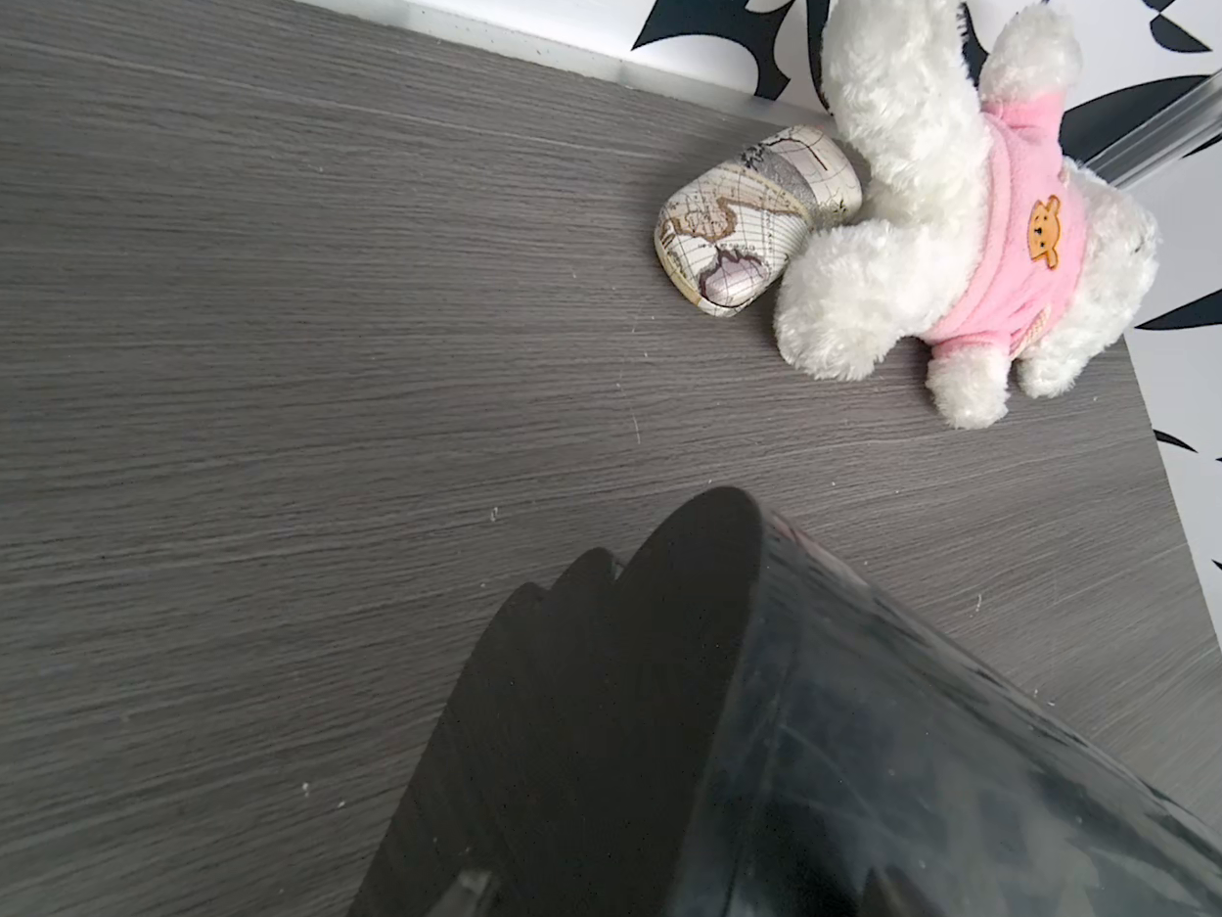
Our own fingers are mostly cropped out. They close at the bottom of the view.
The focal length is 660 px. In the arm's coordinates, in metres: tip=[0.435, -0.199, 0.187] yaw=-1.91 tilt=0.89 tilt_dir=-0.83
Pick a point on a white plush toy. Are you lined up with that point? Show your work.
White plush toy: at (994, 253)
Going straight down, the gripper lands at: (669, 911)
Offset right in the image ~ 0.276 m
Offset up in the image ~ 0.280 m
Image right, in the arm's axes = (cos(yaw), sin(yaw)) = (cos(-1.91), sin(-1.91)) = (-0.333, -0.943)
Image up, in the arm's axes = (-sin(yaw), cos(yaw)) = (0.943, -0.333)
Move = offset right * image right + offset up * image up = 0.276 * (-0.333, -0.943) + 0.280 * (0.943, -0.333) = (0.172, -0.354) m
New position = tip + move = (0.435, -0.199) + (0.172, -0.354) = (0.607, -0.553) m
Distance to move = sqrt(0.172**2 + (-0.354)**2) = 0.394 m
Lined up (within 0.02 m)? 0.394 >= 0.02, so no
